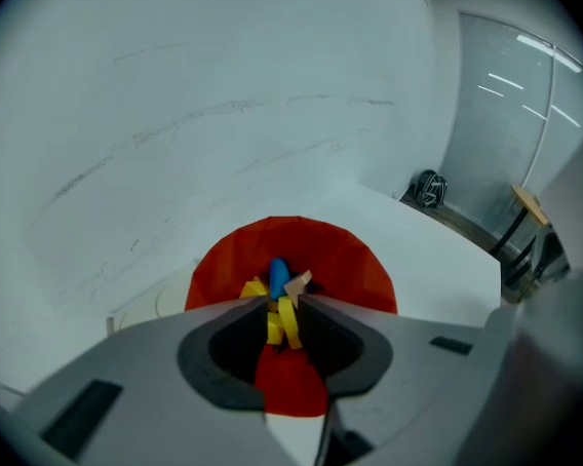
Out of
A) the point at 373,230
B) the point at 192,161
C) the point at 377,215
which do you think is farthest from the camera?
the point at 377,215

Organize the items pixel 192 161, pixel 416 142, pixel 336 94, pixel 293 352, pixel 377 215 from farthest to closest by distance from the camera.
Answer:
pixel 416 142, pixel 377 215, pixel 336 94, pixel 192 161, pixel 293 352

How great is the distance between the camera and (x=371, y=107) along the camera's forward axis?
39.7cm

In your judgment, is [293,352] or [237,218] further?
[237,218]

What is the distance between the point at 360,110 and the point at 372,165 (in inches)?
11.37

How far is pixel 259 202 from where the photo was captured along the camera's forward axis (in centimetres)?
31.5

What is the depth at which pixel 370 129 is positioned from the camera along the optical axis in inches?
18.11

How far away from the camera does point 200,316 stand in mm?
73

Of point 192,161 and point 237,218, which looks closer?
point 192,161

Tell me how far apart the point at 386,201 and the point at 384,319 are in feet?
1.780

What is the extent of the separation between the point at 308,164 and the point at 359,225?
0.223 m

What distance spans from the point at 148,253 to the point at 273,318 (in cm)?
23.1

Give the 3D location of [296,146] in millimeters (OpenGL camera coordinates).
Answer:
(11, 183, -299)

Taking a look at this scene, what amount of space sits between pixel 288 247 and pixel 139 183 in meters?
0.227

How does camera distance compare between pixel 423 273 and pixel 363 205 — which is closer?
pixel 423 273

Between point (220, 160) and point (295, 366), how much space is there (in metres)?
0.296

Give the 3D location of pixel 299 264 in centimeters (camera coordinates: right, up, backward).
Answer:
(1.1, -4.3, -20.9)

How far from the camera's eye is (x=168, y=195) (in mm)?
188

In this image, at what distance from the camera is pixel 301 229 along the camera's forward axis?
0.598ft

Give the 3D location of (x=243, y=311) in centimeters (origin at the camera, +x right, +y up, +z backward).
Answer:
(-2.8, -4.8, -8.7)

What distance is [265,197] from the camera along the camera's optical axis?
319 millimetres

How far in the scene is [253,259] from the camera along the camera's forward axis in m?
0.197

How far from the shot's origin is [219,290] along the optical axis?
0.137m
